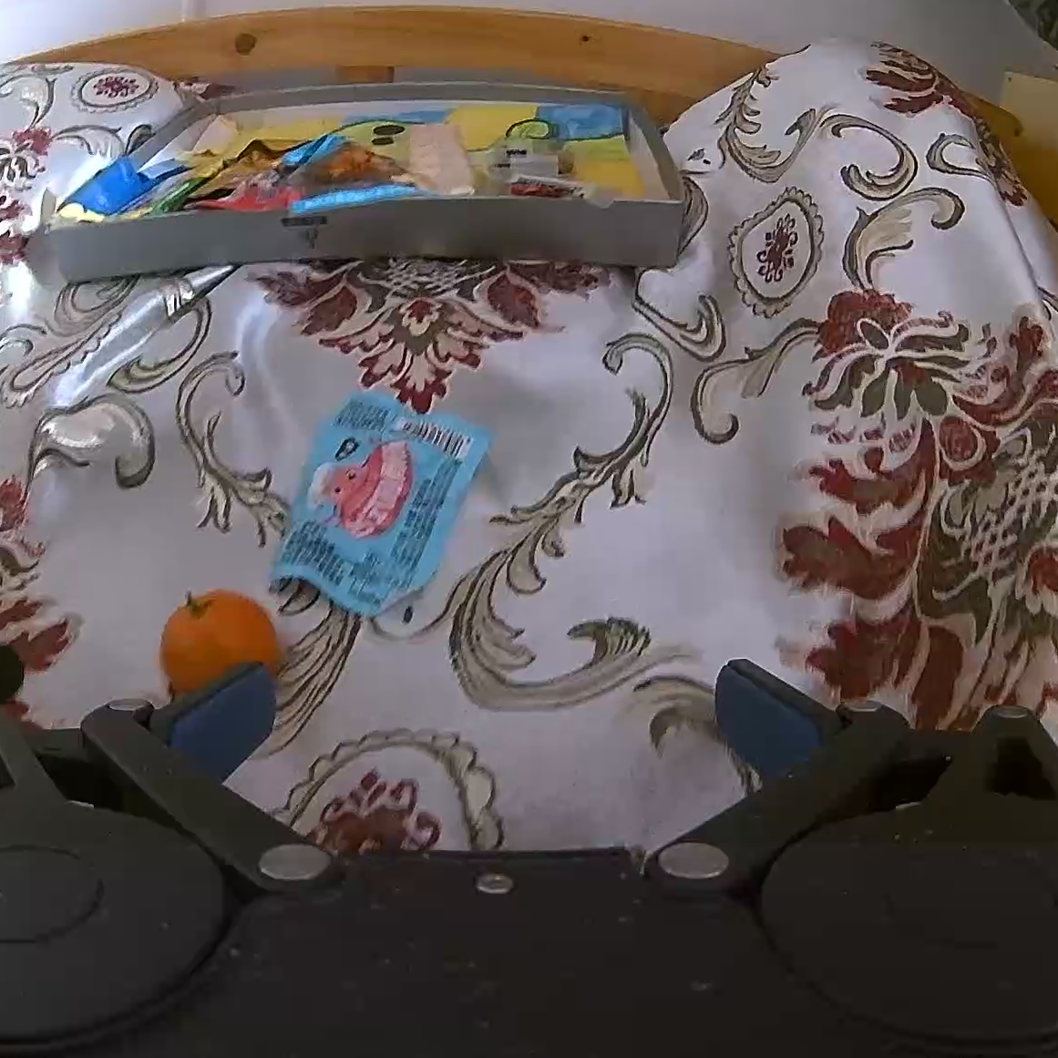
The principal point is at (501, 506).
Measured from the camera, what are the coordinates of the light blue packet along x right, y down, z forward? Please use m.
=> (-0.044, 0.005, 0.242)
